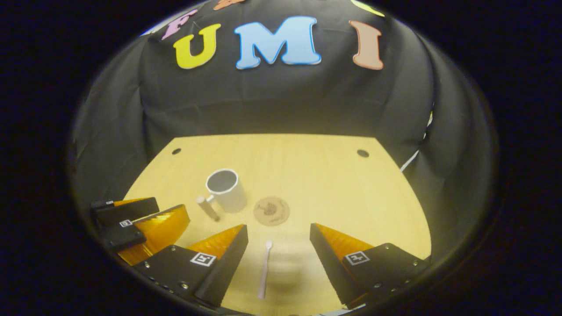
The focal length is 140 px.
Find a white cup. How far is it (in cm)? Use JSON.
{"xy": [223, 184], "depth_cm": 35.0}
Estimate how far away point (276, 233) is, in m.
0.304
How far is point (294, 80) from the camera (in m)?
0.465
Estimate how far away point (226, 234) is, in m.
0.121
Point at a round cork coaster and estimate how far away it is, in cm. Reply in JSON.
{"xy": [272, 211], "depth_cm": 35.5}
